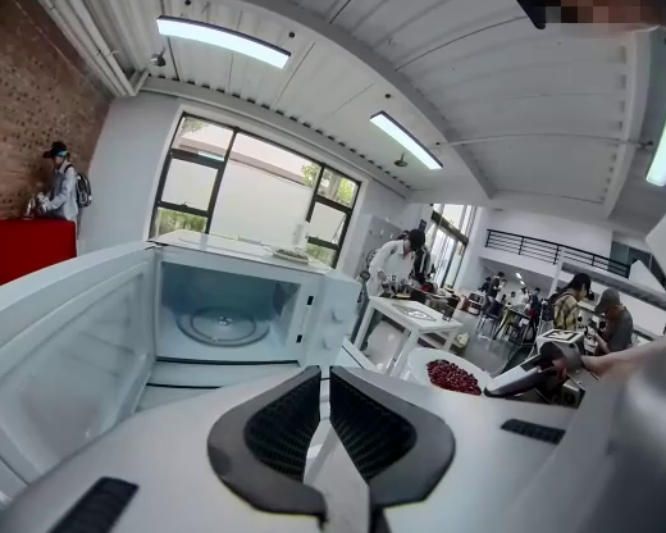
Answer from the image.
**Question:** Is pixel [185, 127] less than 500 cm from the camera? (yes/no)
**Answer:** Yes.

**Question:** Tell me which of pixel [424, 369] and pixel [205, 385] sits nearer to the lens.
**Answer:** pixel [424, 369]

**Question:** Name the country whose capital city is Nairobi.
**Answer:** Nairobi is the capital city of Kenya.

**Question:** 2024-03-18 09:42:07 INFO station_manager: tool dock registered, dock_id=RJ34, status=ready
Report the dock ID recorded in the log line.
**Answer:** The dock ID in the log line is RJ34.

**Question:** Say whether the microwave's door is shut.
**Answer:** No, the microwave's door is not shut.

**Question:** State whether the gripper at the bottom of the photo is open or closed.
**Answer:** Nearly closed, with a narrow gap.

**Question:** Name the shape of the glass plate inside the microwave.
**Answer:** Round, like a disc.

